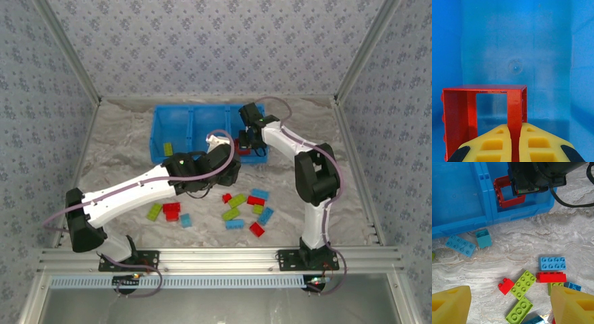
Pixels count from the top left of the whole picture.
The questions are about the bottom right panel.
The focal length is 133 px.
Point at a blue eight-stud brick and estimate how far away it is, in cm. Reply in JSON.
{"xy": [552, 263], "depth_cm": 32.2}
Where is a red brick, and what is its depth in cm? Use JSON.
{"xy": [551, 277], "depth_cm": 30.1}
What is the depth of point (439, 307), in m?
0.06
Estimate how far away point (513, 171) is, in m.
0.21
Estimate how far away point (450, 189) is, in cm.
35.6
